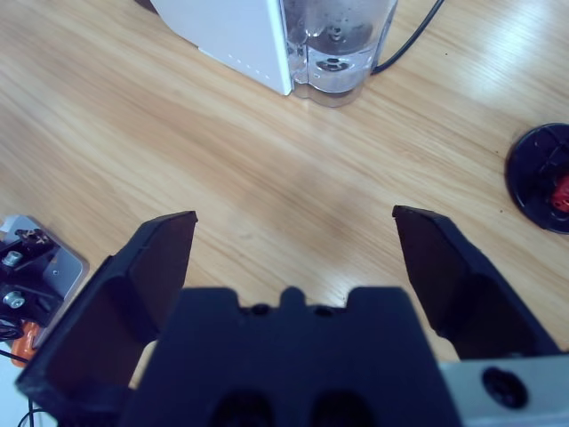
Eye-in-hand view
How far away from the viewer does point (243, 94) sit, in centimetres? 29.6 cm.
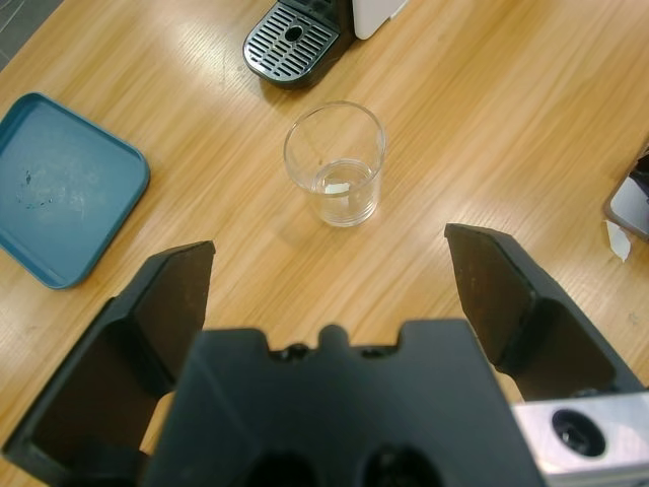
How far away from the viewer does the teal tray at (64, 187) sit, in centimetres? 33.5 cm.
